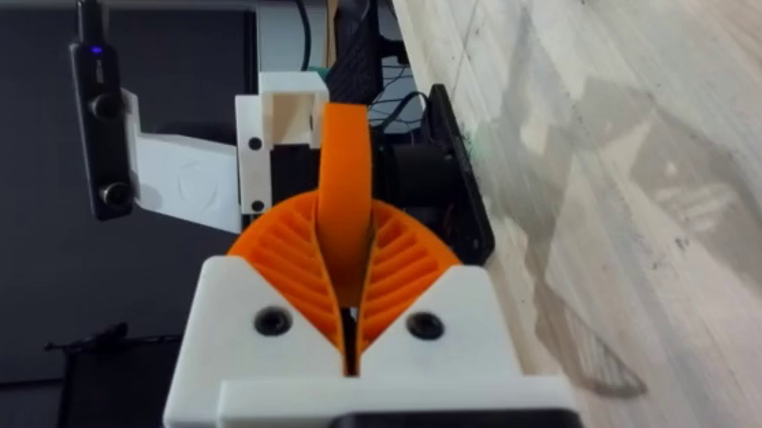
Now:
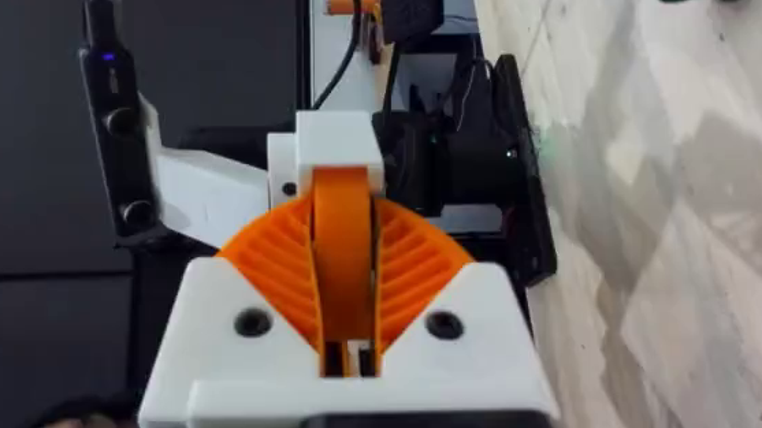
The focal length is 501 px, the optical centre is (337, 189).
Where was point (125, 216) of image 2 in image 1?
[104, 197]
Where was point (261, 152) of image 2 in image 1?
[229, 130]
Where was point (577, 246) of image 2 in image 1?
[507, 218]
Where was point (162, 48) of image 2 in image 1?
hidden
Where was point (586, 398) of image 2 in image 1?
[530, 354]
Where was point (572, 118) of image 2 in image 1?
[493, 113]
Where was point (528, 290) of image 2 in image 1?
hidden
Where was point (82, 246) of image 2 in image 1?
[9, 348]
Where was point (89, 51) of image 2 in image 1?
[80, 45]
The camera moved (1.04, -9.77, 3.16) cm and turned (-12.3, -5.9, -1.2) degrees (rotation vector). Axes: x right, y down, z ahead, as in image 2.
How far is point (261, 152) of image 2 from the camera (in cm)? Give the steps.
Same point in image 1: (229, 130)
Lens distortion: small
Corrected for the turn = (229, 130) rotated by (12.3, 5.9, 1.2) degrees = (281, 16)
Disparity in y = 16 - 152 = -136 px
Pixels from centre = 16 - 189 = -173 px
Depth = (focal length · move down - pixels from centre · move ahead) / disparity = (501 · (-9.77) - (-173) · 3.16) / (-136) = (-4894.77 - (-546.68)) / (-136) = -4348.09 / (-136) = 32.0 cm
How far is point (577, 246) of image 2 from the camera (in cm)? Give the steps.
Same point in image 1: (507, 218)
Lens distortion: small
Corrected for the turn = (507, 218) rotated by (12.3, 5.9, 1.2) degrees = (570, 113)
Disparity in y = 113 - 246 = -133 px
Pixels from centre = 113 - 189 = -76 px
Depth = (focal length · move down - pixels from centre · move ahead) / disparity = (501 · (-9.77) - (-76) · 3.16) / (-133) = (-4894.77 - (-240.16)) / (-133) = -4654.61 / (-133) = 35.0 cm
